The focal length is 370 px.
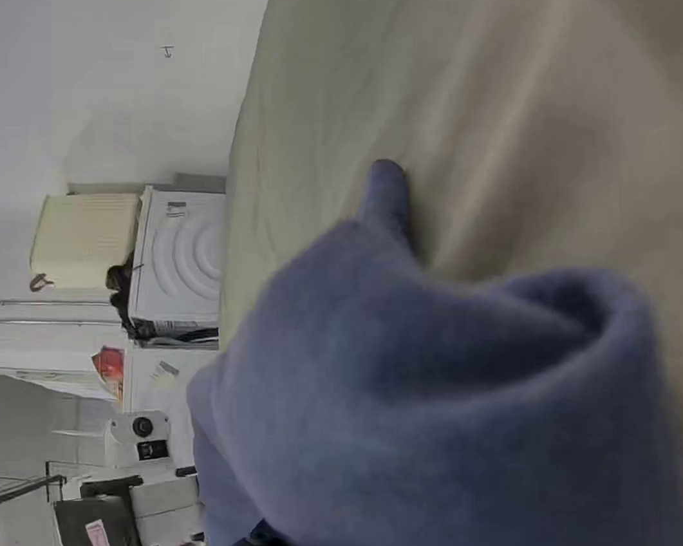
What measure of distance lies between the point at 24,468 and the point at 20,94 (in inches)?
174.41

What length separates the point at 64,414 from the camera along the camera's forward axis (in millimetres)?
3313

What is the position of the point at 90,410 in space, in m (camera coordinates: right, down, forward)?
(-3.030, 1.540, 3.478)

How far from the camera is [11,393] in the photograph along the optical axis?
310.6cm

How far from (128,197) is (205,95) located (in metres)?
0.599

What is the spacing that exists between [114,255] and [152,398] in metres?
0.608

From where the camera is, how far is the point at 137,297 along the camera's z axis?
3.748 feet

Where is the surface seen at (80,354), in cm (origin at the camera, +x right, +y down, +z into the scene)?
(-152.6, 41.4, 174.3)

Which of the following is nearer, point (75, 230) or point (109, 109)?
point (109, 109)

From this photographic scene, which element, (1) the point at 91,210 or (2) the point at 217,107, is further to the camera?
(1) the point at 91,210

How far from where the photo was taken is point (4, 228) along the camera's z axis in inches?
57.89

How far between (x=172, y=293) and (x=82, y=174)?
77.0 cm

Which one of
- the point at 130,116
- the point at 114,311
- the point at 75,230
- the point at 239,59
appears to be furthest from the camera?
the point at 114,311

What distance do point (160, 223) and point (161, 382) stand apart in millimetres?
612

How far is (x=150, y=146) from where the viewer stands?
128.8cm

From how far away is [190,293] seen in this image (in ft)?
3.997

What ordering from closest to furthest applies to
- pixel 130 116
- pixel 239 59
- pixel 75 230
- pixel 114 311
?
pixel 239 59
pixel 130 116
pixel 75 230
pixel 114 311

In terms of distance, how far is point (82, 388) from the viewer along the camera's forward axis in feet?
8.987

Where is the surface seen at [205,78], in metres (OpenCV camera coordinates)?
(-0.410, -0.650, 1.043)

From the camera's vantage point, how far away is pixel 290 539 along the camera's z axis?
76mm

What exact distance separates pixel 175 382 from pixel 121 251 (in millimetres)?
596

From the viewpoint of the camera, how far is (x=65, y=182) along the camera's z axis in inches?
52.68

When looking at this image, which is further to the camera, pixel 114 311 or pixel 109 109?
pixel 114 311
